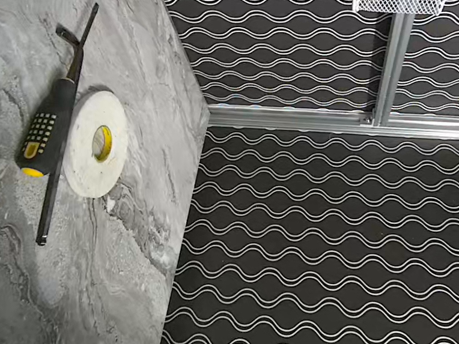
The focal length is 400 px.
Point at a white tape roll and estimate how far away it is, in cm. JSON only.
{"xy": [91, 174], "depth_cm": 46.6}
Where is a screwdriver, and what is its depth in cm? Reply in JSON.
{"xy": [46, 138], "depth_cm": 37.2}
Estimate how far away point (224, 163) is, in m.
0.939
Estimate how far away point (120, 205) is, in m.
0.554
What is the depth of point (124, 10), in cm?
53.7
